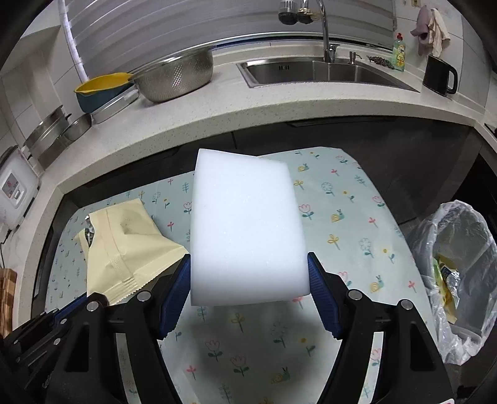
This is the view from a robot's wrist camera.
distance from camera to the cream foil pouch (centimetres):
13.8
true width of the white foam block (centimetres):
6.8
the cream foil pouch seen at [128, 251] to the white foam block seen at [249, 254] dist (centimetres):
11.0
